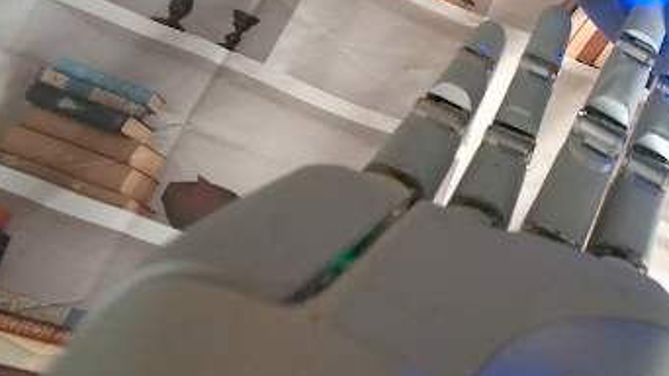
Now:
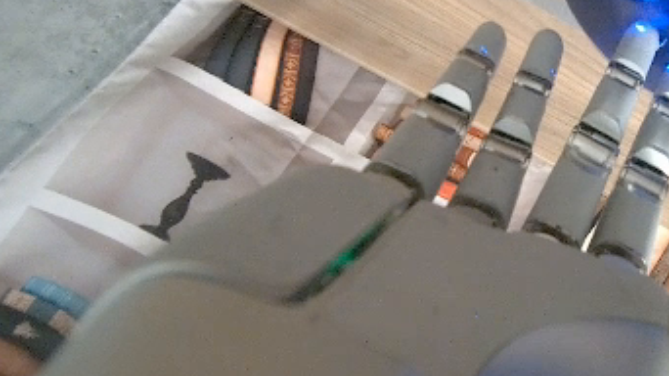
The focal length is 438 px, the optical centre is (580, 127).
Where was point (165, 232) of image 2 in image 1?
[177, 22]
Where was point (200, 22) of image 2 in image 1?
out of view
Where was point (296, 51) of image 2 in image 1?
out of view
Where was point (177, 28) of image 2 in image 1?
out of view
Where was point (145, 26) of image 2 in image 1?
out of view
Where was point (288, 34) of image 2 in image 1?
out of view
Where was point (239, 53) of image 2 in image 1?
out of view
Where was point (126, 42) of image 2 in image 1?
out of view
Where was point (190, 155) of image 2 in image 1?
out of view
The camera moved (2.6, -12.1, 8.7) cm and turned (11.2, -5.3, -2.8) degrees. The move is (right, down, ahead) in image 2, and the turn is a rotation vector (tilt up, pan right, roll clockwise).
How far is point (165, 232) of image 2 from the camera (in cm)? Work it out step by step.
Same point in image 1: (177, 22)
Lens distortion: small, but non-square pixels can throw off triangulation
Estimated depth ≈ 42.8 cm
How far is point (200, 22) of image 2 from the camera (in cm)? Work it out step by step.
Same point in image 1: out of view, so can't triangulate
Estimated depth ≈ 49.1 cm
